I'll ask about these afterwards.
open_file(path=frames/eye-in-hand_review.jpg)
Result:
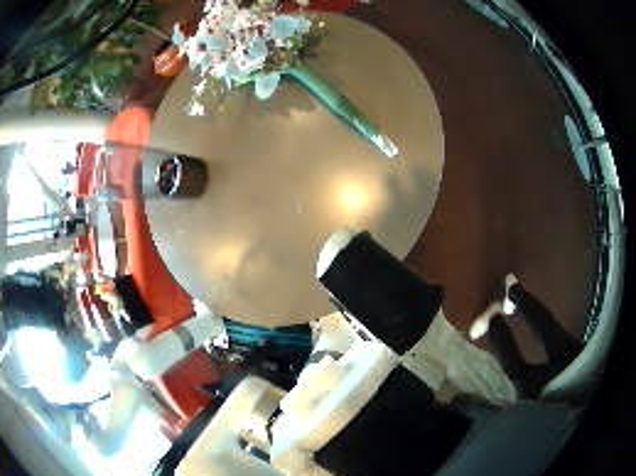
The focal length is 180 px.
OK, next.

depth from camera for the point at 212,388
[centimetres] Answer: 38.8
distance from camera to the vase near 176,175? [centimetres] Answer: 34.9
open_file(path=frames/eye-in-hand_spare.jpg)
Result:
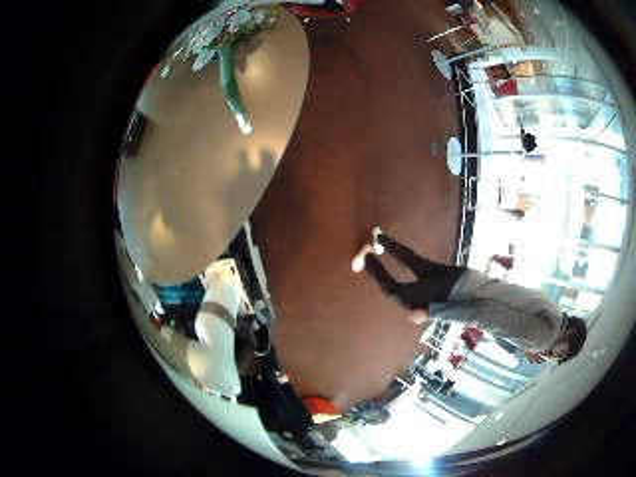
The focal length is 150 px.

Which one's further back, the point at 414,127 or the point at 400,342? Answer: point at 400,342
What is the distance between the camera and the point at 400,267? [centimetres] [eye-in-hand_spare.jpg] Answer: 177.2
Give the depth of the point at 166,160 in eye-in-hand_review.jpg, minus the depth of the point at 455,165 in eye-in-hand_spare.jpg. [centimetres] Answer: -199.5
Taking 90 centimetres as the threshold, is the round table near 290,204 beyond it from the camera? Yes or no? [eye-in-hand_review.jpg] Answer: No
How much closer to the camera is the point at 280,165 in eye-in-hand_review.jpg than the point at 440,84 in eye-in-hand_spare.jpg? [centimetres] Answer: 152.1
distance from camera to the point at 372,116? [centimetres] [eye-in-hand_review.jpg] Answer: 30.4
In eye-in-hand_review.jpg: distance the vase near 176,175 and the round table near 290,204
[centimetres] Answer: 29.6
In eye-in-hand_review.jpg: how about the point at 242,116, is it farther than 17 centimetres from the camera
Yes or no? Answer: Yes
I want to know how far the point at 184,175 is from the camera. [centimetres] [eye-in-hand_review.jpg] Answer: 34.0
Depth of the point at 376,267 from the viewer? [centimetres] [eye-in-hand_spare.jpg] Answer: 114.2
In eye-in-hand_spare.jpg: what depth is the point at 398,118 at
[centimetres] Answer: 144.9
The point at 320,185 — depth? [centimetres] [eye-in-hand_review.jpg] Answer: 34.6
